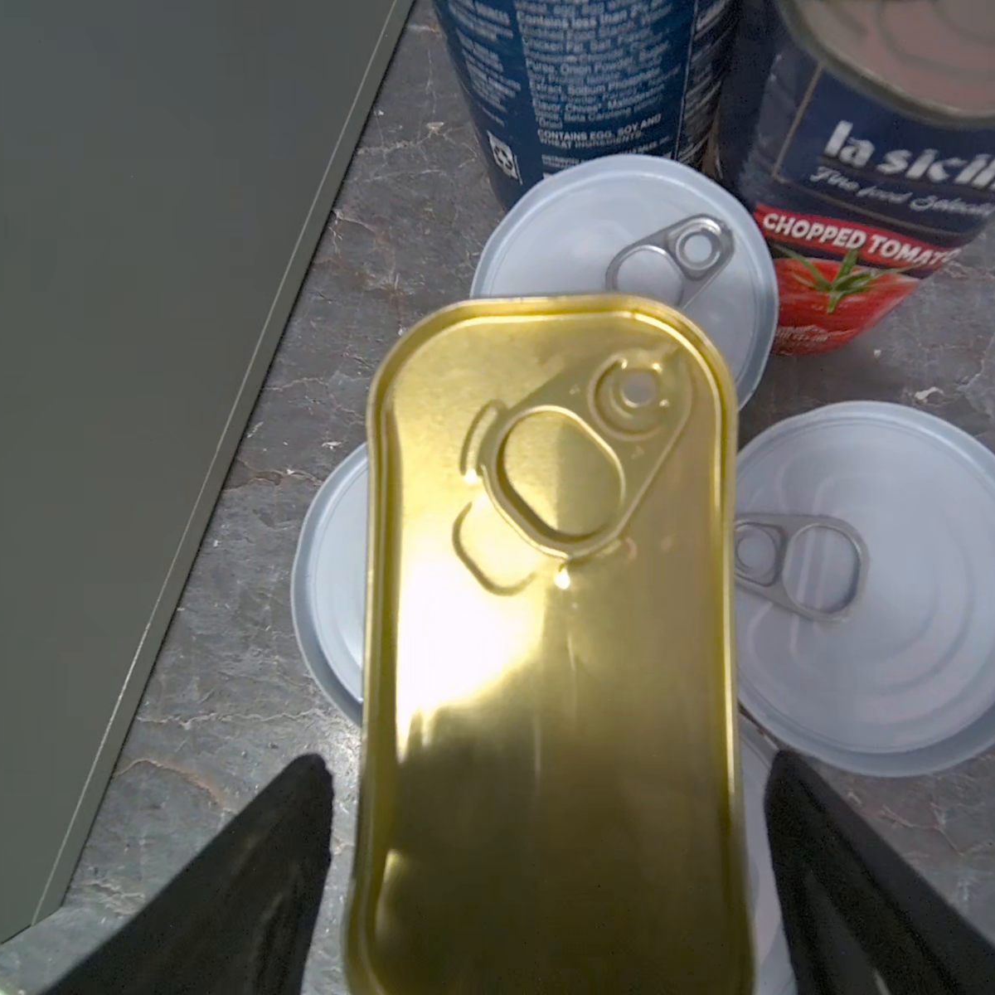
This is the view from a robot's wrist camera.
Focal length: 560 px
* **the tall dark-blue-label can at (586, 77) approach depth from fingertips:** 3.6 inches
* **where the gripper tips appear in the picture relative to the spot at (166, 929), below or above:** Above
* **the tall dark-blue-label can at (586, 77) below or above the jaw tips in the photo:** Above
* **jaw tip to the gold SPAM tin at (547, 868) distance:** 0.7 inches
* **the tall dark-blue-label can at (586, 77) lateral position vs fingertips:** Right: 0.4 inches
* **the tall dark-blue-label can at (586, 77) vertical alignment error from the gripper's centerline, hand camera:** Up: 4.2 inches
